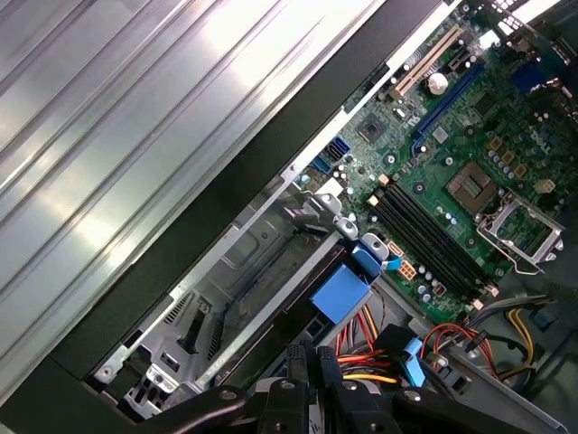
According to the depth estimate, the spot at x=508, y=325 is 37.0 cm from the camera.
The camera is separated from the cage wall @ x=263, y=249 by 33.9 cm.
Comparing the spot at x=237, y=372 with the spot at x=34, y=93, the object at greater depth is the spot at x=34, y=93.
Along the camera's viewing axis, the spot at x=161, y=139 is 33.0 cm out.
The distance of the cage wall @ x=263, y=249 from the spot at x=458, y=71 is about 25.4 cm.
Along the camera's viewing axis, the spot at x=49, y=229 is 32.0 cm out.
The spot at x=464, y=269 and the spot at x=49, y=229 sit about 39.0 cm from each other.
